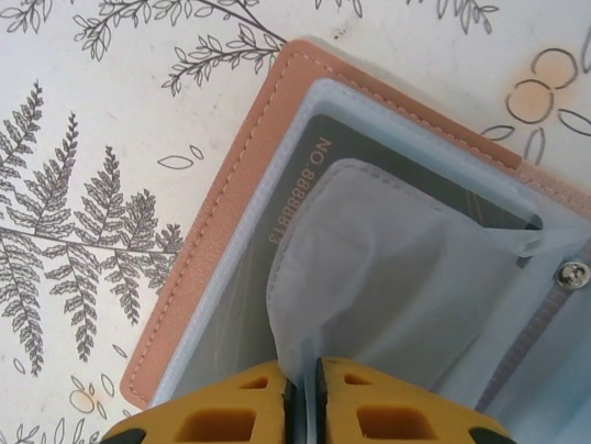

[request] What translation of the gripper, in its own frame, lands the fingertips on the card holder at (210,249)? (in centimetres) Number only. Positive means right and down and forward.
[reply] (-2.4, -1.7, 2.8)
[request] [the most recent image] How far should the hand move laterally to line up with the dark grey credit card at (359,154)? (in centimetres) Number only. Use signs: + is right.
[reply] 1.2
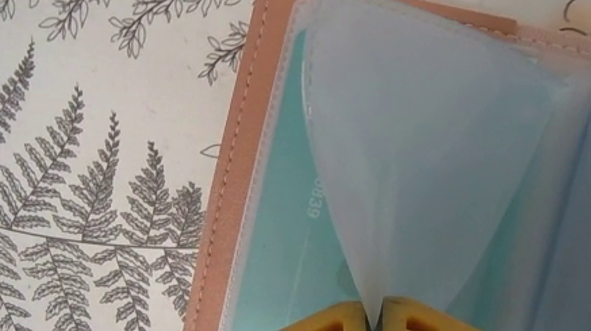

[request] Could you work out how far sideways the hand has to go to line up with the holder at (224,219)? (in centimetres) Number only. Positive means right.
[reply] -3.7
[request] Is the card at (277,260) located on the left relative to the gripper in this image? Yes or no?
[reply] yes
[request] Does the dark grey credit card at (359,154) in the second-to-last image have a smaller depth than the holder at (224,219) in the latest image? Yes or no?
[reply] yes
